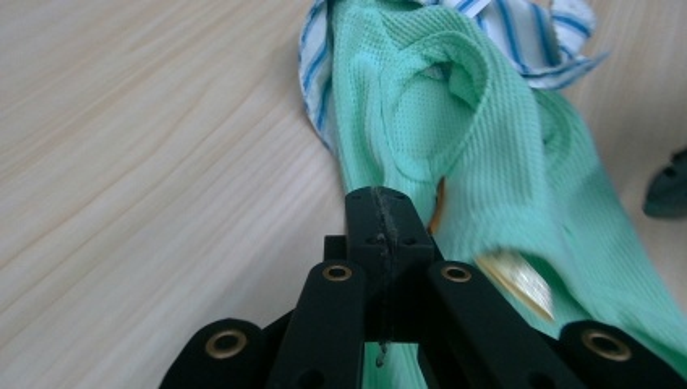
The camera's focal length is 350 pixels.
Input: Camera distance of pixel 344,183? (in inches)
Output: 6.4in, roughly.
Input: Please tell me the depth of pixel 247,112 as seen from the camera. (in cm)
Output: The camera is 17.7cm from pixel 247,112.
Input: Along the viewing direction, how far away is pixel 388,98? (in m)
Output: Close to 0.173m.
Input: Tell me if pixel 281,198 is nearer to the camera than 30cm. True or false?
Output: True
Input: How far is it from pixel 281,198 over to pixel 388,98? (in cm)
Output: Roughly 7.2cm.
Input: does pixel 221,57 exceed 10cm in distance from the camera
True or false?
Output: True
